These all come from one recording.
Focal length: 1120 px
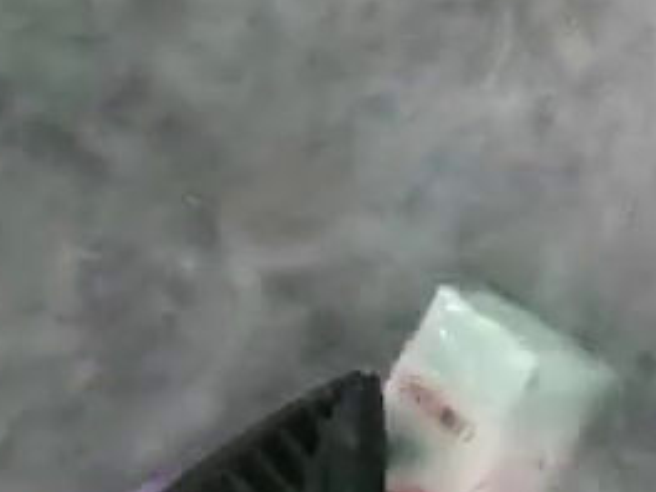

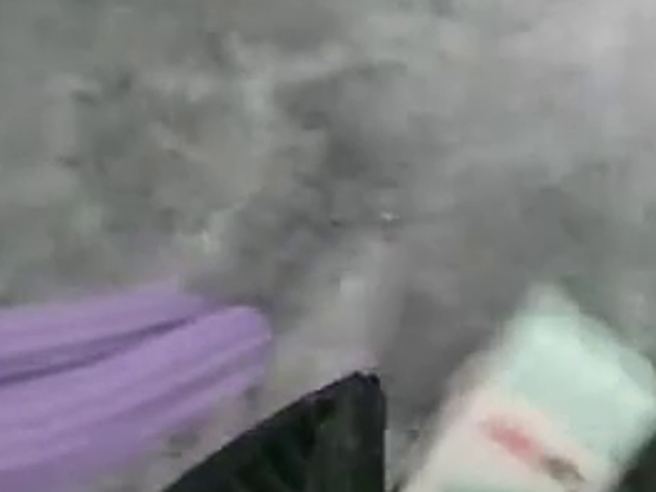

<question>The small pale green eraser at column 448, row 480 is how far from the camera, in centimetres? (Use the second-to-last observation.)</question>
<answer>12.5 centimeters</answer>
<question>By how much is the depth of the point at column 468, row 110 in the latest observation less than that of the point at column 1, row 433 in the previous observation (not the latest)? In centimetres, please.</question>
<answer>3.1 centimeters</answer>
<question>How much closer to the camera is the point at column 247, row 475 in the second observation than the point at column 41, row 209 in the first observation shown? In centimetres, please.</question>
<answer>3.3 centimeters</answer>
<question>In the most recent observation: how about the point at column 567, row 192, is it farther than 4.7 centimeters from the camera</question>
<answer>yes</answer>
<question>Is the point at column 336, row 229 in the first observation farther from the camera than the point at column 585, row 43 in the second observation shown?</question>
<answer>yes</answer>
